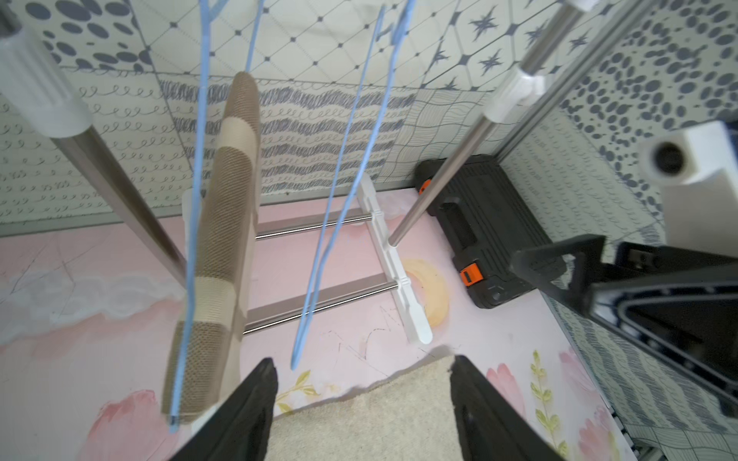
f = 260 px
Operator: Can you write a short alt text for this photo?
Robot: A view from above of a metal-and-white rack with a striped cloth and blue straps hanging over it, on a pink floral surface.
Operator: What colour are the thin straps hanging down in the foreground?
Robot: The thin hanging straps are light blue.
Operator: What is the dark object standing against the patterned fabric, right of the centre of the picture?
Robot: It is a black case with orange latches, like a toolbox.
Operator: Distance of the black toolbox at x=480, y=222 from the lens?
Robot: 63.3 cm.
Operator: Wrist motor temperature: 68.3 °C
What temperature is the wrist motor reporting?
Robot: The wrist motor is reporting 68.3 °C.
